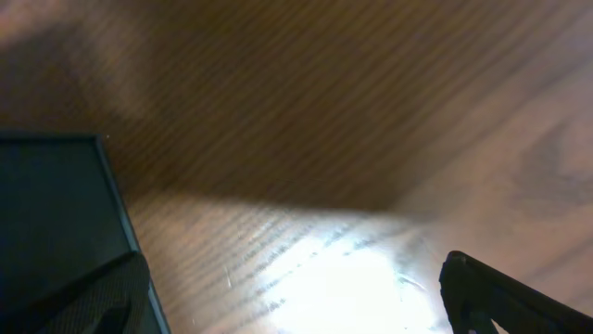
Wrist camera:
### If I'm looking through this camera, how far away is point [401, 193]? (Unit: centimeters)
About 13.8 cm.

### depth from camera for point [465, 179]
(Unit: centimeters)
About 13.7 cm.

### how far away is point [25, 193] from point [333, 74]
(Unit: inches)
About 4.8 in.

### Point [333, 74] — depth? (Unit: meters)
About 0.134 m.

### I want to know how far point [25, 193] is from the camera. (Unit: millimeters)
About 98 mm.

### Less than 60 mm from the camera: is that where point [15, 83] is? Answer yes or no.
No.

